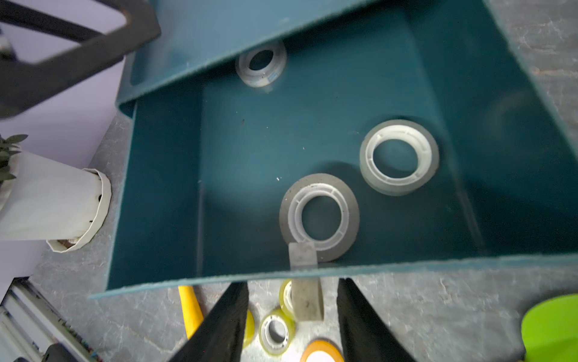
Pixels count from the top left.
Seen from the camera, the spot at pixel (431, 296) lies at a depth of 8.8 in.
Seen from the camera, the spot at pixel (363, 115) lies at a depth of 5.3 in.
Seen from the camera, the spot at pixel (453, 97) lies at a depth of 4.2 in.
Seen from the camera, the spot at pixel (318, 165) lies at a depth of 5.3 in.
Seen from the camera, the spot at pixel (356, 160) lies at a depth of 5.1 in.
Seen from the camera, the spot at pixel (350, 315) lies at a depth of 3.0 in.
